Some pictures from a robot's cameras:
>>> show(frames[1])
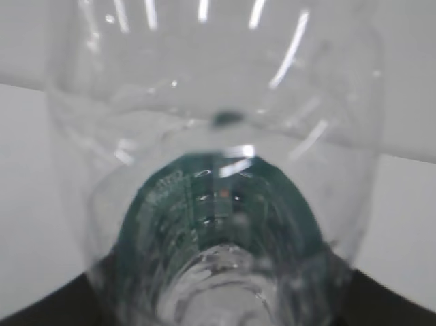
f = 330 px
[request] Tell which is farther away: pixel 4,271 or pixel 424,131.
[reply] The farther one is pixel 424,131.
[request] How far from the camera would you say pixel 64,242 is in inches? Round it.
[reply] Estimated at 13 in.
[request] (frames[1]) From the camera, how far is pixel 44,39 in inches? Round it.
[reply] I'd say 18 in.
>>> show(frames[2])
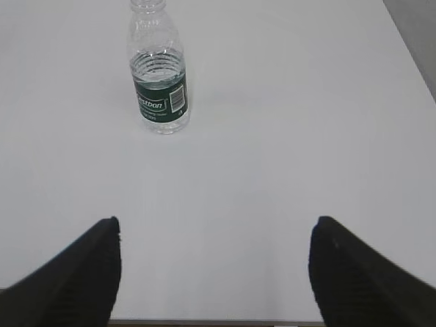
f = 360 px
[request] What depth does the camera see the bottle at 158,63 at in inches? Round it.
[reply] It's roughly 14 in from the lens.
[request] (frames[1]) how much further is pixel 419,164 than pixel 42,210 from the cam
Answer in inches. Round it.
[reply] 4 in.
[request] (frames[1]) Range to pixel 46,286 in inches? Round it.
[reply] Close to 12 in.
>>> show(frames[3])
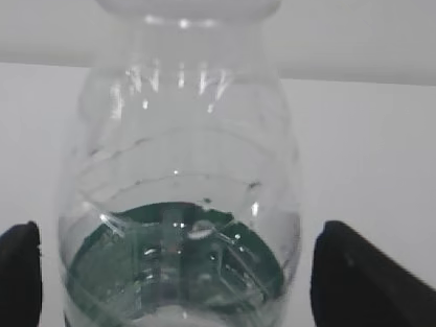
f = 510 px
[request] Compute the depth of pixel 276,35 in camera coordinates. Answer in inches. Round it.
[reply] About 17 in from the camera.
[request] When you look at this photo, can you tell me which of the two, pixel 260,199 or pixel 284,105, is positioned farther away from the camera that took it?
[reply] The more distant is pixel 284,105.
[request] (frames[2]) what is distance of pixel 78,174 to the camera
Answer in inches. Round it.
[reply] 16 in, roughly.
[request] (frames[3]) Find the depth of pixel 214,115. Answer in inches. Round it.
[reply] Pixel 214,115 sits about 14 in away.
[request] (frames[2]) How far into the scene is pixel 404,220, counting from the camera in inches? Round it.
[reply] It's 15 in away.
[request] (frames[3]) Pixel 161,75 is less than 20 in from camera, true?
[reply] yes
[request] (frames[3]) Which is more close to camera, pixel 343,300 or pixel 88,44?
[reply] The closer one is pixel 343,300.
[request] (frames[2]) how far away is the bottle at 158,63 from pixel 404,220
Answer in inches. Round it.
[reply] 12 in
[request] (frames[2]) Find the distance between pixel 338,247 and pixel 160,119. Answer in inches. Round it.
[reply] I'd say 13 in.
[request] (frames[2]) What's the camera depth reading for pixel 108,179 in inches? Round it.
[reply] The camera is 16 in from pixel 108,179.
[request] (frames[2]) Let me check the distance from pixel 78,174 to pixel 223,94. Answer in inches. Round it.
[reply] Close to 8 in.
